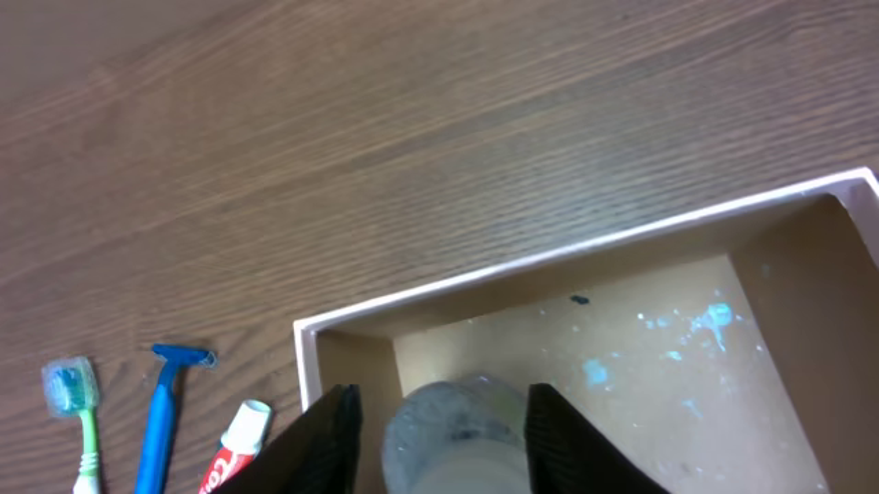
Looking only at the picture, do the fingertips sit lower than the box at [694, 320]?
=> Yes.
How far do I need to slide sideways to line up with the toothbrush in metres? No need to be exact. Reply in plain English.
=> Should be 0.23 metres to the left.
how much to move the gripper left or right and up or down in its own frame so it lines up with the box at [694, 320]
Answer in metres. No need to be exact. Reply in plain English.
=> Shift 0.13 metres to the right and 0.05 metres down.
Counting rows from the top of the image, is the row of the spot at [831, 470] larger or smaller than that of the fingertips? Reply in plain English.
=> The row number is larger for the spot at [831, 470].
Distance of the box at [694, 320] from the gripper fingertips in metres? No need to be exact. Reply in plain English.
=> My estimate: 0.18 metres.
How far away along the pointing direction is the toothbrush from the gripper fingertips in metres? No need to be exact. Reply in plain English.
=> About 0.14 metres.
